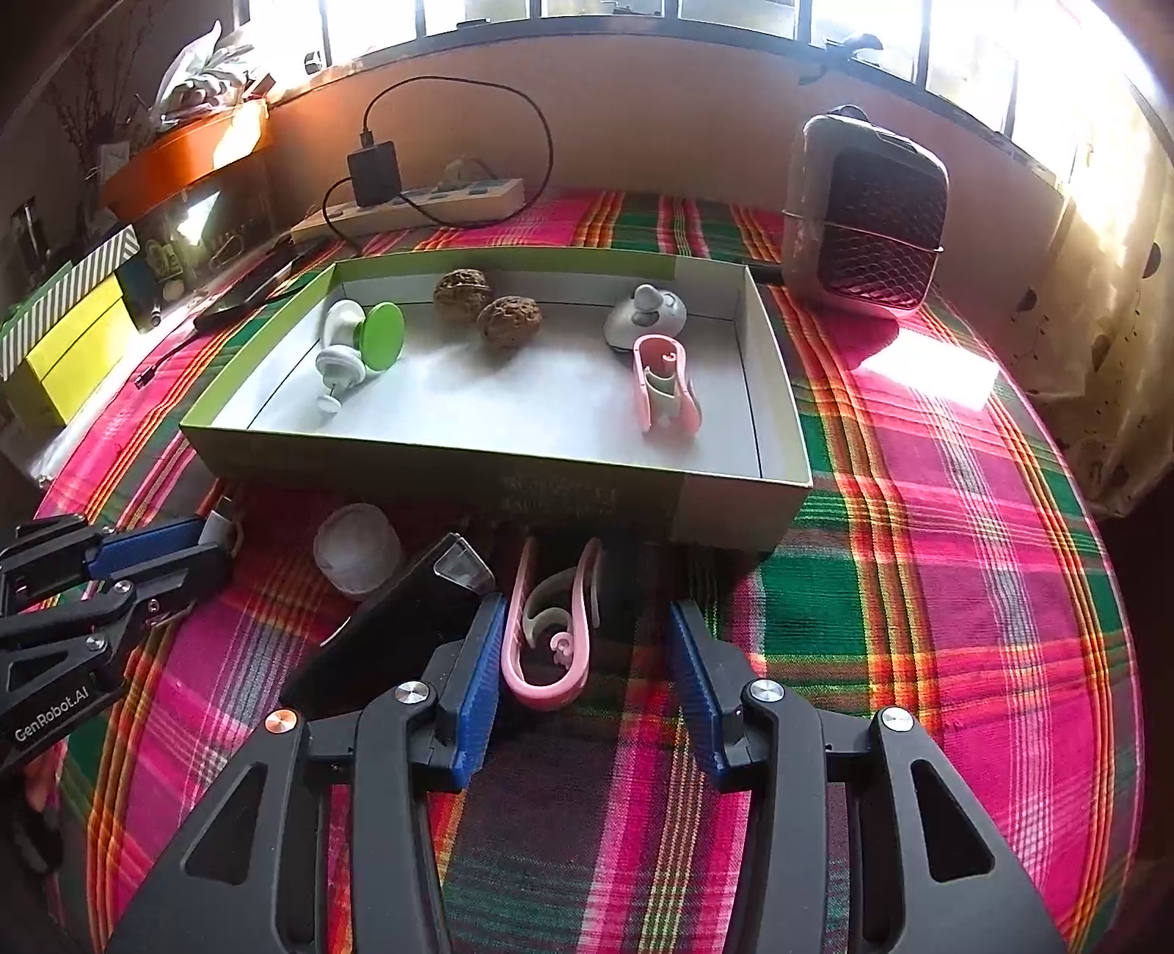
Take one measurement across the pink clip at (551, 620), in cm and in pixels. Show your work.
Physical size ≈ 2.1 cm
Endpoints: (508, 614), (590, 627)
Size in pixels = √((590 − 508)² + (627 − 614)²) = 83 px
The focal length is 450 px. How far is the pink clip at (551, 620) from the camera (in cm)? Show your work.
Distance from the camera = focal length × physical size ÷ size in pixels = 450 × 2.1 ÷ 83 = 11.4 cm
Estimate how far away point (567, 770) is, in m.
0.100
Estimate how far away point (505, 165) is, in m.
0.407
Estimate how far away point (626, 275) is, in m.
0.213
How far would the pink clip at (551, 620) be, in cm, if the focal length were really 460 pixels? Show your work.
Distance from the camera = focal length × physical size ÷ size in pixels = 460 × 2.1 ÷ 83 = 11.6 cm
